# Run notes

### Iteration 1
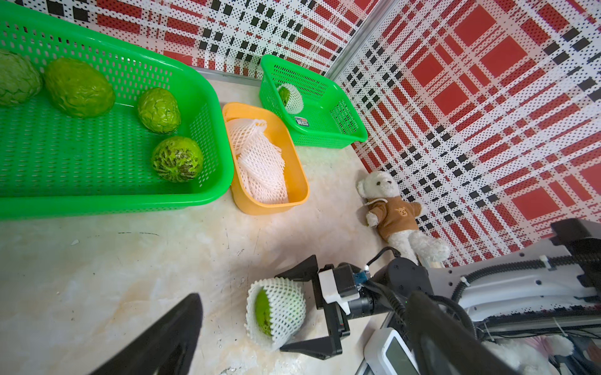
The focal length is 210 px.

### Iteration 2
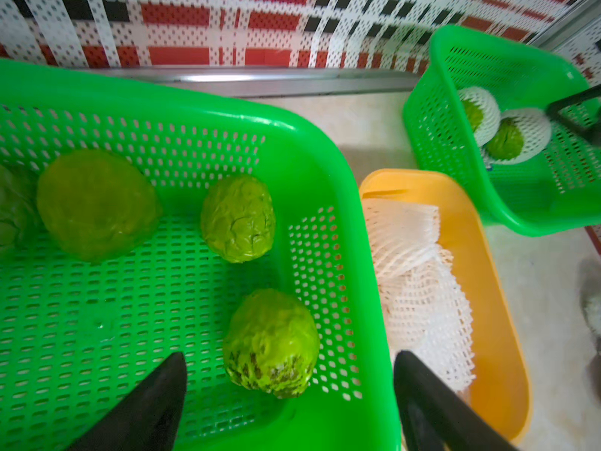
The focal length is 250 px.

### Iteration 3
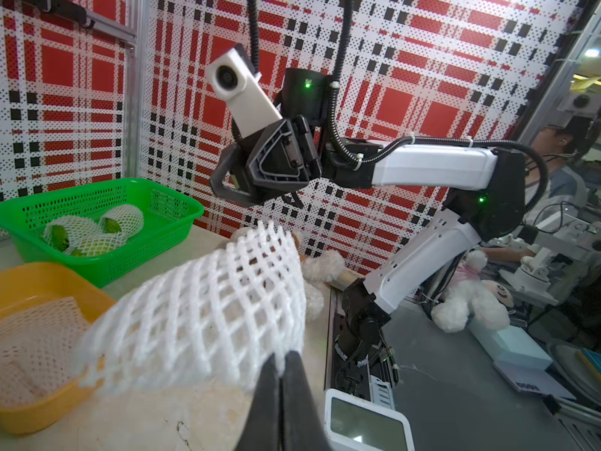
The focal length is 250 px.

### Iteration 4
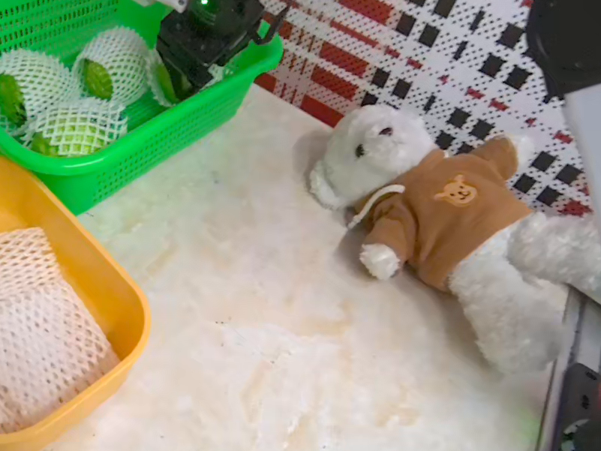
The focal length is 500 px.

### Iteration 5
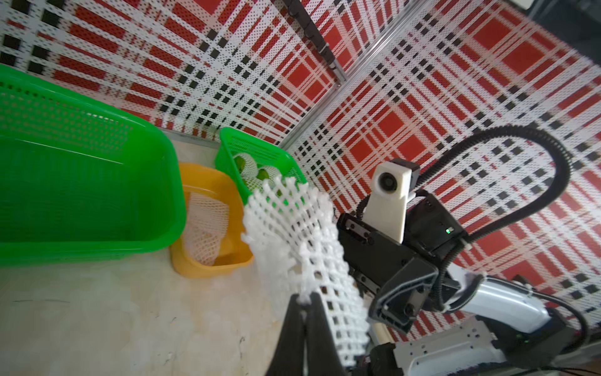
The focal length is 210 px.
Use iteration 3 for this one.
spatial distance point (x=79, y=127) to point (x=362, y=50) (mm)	751
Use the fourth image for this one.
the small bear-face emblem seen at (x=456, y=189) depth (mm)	564
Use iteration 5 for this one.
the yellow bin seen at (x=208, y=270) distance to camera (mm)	375
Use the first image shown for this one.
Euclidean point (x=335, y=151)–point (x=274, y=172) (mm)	370
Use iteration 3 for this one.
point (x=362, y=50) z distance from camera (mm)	637
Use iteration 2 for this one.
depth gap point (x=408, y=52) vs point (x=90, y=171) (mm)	293
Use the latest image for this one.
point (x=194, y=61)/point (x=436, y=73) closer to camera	point (x=194, y=61)
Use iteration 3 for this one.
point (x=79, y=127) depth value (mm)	615
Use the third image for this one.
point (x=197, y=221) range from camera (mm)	852
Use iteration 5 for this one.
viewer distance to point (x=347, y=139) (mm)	881
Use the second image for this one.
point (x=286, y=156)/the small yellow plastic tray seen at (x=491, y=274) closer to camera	point (x=286, y=156)
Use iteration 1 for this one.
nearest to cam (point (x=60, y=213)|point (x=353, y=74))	point (x=60, y=213)
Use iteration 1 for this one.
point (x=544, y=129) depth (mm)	548
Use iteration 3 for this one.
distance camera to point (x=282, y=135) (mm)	237
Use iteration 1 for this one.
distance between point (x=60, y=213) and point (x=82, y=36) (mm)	252
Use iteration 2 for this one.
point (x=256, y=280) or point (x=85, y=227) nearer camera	point (x=85, y=227)
